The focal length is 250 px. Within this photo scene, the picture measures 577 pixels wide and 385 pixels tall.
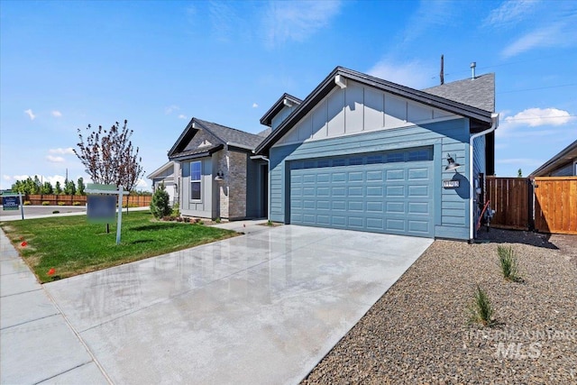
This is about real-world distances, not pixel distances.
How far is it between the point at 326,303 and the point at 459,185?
18.3 ft

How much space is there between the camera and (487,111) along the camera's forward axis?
657 cm

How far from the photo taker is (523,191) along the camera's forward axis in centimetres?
935

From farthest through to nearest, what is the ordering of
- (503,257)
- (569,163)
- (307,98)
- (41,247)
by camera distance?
1. (569,163)
2. (307,98)
3. (41,247)
4. (503,257)

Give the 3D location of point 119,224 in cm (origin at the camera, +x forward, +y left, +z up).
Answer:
(671, 446, -83)

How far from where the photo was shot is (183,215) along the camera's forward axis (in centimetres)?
1370

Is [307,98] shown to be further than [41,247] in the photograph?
Yes

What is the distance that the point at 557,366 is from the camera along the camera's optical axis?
6.98 feet

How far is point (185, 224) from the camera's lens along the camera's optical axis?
11062 millimetres

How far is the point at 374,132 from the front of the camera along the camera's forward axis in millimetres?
8352

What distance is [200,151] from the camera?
1259cm

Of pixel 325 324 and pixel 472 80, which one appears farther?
pixel 472 80

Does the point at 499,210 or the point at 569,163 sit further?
the point at 569,163

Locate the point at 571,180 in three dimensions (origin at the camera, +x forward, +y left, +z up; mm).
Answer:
(8484, -9412, 390)

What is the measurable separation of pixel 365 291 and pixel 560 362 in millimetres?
1987

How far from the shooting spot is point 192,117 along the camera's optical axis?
12969mm

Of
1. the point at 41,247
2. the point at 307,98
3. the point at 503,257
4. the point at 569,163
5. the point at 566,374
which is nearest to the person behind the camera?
the point at 566,374

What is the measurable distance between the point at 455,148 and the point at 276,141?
6458 millimetres

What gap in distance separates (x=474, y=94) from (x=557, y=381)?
9035 millimetres

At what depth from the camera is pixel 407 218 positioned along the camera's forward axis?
305 inches

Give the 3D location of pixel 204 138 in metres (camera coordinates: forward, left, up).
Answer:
(13.21, 4.37, 2.80)

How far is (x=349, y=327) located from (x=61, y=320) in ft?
11.3

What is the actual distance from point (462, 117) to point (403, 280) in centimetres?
518
